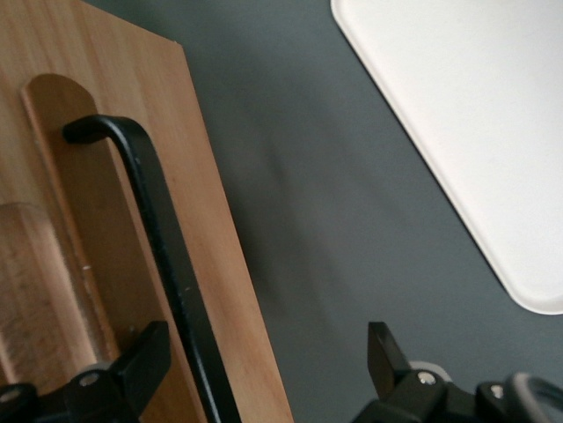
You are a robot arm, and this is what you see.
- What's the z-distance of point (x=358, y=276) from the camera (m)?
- About 0.387 metres from the camera.
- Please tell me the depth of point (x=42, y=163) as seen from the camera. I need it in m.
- Roughly 0.136 metres.
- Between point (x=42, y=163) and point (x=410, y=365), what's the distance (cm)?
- That's roughly 15.6 centimetres.
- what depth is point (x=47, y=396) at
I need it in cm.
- 10.0 centimetres.
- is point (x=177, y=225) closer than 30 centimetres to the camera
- Yes.
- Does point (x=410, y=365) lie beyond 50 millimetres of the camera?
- Yes.
